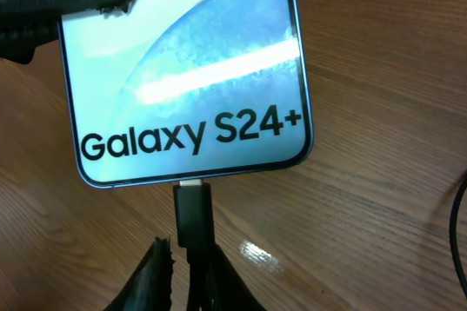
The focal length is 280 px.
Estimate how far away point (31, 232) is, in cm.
44.5
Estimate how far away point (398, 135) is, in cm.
30.2
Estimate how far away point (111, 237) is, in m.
0.393
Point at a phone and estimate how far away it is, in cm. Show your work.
Location: (186, 76)
Edges: (69, 100), (305, 72)
Span in pixels = sqrt((305 - 69)^2 + (100 - 72)^2) = 238 px
Actual span: about 7.5 cm
Distance = focal length * actual span / span in pixels = 280 * 7.5 / 238 = 8.8 cm
